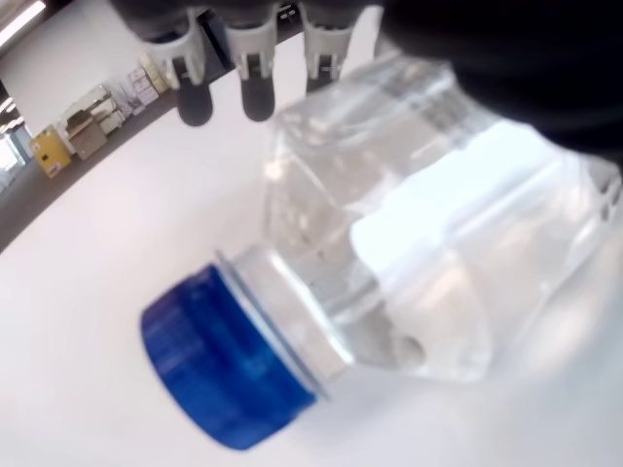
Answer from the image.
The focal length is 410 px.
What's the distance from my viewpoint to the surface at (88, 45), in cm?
508.7

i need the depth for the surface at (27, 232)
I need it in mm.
379

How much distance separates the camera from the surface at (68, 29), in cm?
466.8

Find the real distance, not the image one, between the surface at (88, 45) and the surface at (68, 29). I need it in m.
0.501

